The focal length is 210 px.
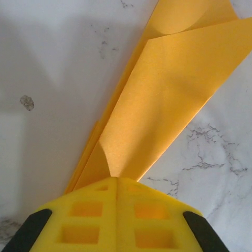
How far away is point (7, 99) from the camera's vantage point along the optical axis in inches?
2.50

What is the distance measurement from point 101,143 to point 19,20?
5.2 cm

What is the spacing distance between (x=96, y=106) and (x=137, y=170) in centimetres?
3.8

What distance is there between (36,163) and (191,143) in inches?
3.50

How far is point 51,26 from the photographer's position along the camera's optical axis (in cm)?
6.9

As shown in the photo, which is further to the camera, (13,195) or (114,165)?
(114,165)

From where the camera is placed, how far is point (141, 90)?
0.09 m

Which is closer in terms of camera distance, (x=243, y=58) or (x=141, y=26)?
(x=141, y=26)

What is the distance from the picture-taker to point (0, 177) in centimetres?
6.5

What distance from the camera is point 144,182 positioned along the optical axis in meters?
0.10

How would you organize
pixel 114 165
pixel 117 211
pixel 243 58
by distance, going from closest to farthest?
pixel 117 211
pixel 114 165
pixel 243 58

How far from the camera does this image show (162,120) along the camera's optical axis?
0.343ft

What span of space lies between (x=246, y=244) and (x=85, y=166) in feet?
0.64

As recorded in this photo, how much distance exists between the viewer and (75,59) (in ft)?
0.25

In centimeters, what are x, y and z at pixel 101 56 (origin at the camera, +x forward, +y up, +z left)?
(8.2, 2.8, 1.0)

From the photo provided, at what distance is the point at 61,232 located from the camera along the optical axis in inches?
2.21

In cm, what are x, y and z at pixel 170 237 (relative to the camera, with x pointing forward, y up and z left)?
(5.8, -3.1, -1.2)
